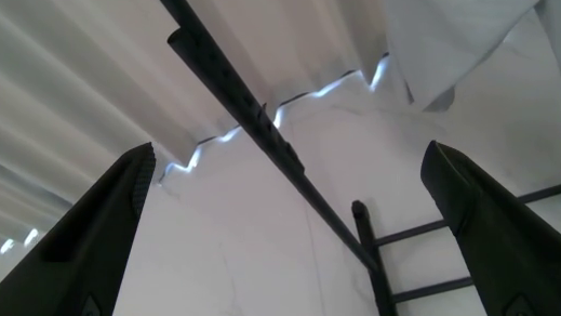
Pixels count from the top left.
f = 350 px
The spot at [374, 133] lies at roughly 110 cm from the camera.
The spot at [252, 178] and the spot at [374, 133] are 44 cm apart.
Relative to the camera, the spot at [195, 214] is deeper than the spot at [56, 66] by 21 cm.
From the viewpoint of this photo, the spot at [252, 178] is 123 cm away.
In camera coordinates, the spot at [396, 222] has a depth of 91 cm.
The spot at [239, 202] is at a depth of 119 cm.
Taking depth into account, the spot at [253, 272] and the spot at [239, 202] are 26 cm apart.
Measured from the camera, the spot at [253, 272] is 101 cm away.
